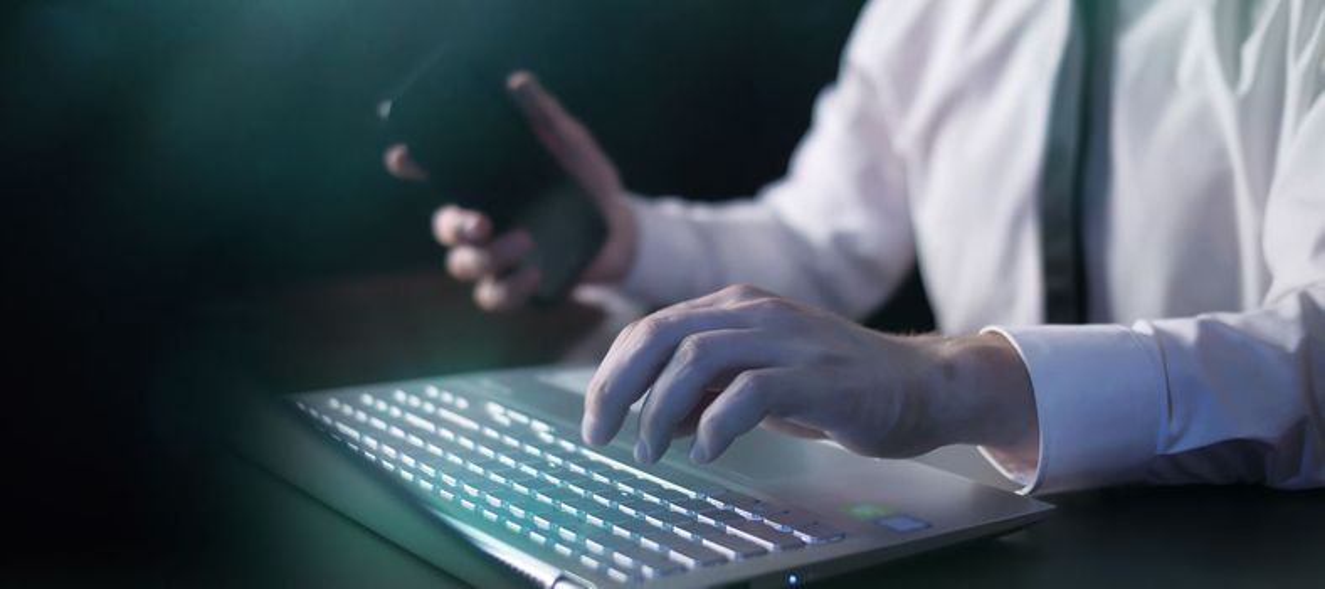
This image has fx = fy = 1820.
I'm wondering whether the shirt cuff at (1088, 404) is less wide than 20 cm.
yes
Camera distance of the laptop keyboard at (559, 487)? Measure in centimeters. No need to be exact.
~89 cm
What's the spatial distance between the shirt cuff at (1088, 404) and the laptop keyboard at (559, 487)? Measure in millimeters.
~277 mm
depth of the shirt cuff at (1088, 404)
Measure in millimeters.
~938 mm
